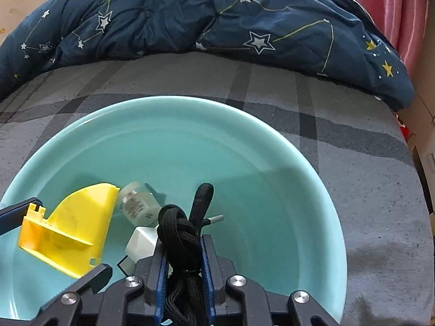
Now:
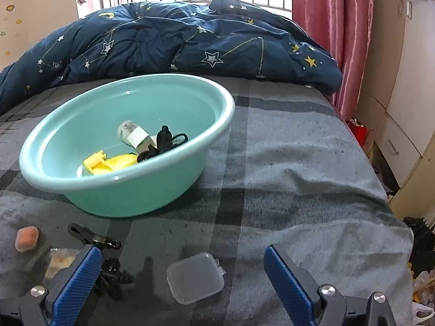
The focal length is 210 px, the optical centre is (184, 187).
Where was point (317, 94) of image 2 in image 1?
[388, 114]
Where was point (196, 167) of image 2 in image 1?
out of view
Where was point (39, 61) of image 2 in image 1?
[23, 45]
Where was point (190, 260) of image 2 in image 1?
out of view
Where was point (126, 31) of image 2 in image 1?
out of view
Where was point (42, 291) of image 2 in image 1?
on the gripper
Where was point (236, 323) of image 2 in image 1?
out of view
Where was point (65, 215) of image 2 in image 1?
out of view
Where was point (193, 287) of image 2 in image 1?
out of view
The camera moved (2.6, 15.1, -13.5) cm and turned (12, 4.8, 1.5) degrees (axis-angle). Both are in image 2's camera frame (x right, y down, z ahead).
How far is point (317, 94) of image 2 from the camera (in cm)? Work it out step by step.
Match in image 1: (388, 114)
Lens distortion: too large to triangulate
Estimated depth ≈ 43.4 cm
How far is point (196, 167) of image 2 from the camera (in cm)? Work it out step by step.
Match in image 1: out of view, so can't triangulate
Estimated depth ≈ 21.7 cm
